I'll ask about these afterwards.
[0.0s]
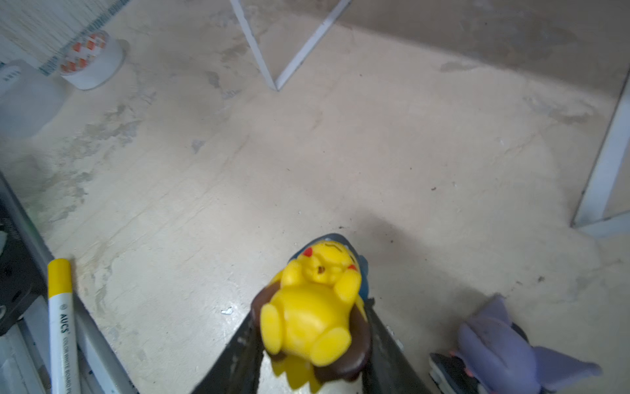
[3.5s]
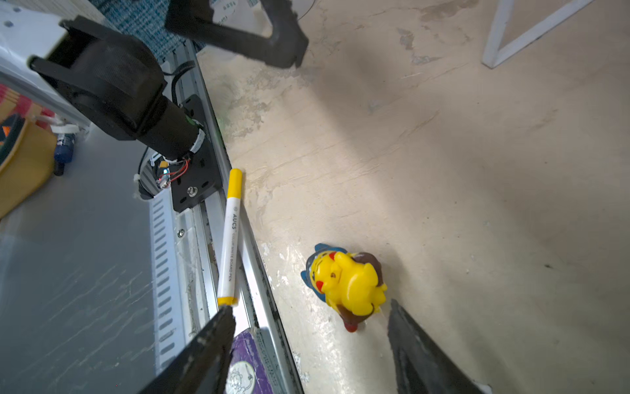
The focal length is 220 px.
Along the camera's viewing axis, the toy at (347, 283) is 14.0 centimeters out.
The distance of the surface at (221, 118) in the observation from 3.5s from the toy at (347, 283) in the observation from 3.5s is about 29.9 centimeters.
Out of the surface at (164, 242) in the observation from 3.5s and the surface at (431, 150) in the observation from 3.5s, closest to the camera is the surface at (431, 150) in the observation from 3.5s.
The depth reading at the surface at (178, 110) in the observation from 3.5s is 28.9 centimeters.
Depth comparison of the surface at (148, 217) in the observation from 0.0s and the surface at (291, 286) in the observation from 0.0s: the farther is the surface at (148, 217) in the observation from 0.0s.
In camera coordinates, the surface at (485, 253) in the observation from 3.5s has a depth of 15.6 centimeters.
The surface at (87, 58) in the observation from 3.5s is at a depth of 20.3 centimeters.
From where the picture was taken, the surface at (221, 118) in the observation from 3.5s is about 33.6 centimeters away.
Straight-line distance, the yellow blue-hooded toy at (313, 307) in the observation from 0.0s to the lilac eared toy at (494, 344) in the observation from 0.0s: 10.7 centimeters.
